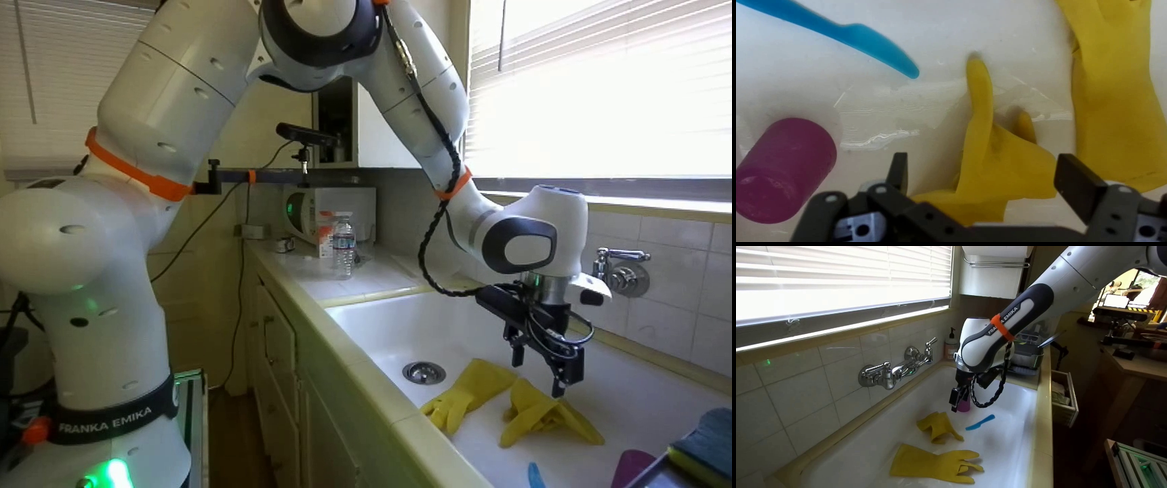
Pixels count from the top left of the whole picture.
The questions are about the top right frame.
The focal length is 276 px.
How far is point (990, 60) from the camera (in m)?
0.275
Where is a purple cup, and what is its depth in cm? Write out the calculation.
Pixel: (783, 166)
Endpoints: (745, 218), (818, 125)
Span in pixels = sqrt((818 - 745)**2 + (218 - 125)**2) = 118 px
True span ~ 10.2 cm
Distance from the camera = focal length * true span / span in pixels = 276 * 10.2 / 118 = 23.9 cm
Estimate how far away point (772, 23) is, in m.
0.242
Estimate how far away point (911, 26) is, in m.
0.255
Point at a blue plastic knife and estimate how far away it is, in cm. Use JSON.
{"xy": [843, 33], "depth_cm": 24.8}
